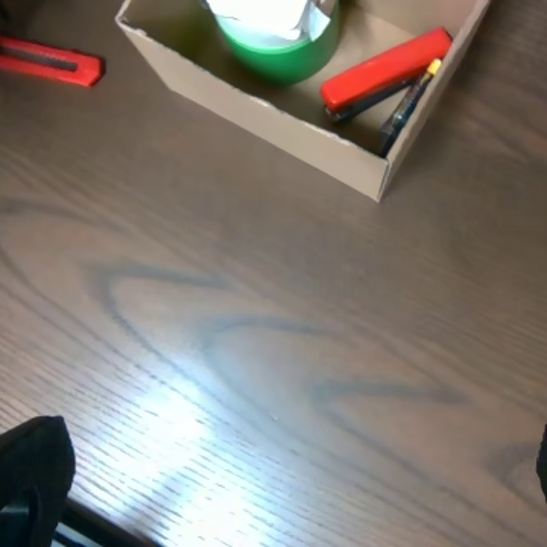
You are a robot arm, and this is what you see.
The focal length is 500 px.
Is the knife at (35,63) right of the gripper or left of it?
Left.
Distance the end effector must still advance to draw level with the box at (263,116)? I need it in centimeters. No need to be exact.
25 cm.
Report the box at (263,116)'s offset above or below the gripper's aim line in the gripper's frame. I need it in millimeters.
31 mm up.
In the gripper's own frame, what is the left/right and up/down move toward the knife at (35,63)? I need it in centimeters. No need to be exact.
22 cm to the left, 6 cm up.
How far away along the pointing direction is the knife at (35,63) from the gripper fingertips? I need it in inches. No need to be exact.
14 in.
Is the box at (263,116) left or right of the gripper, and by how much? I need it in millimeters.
26 mm to the left.
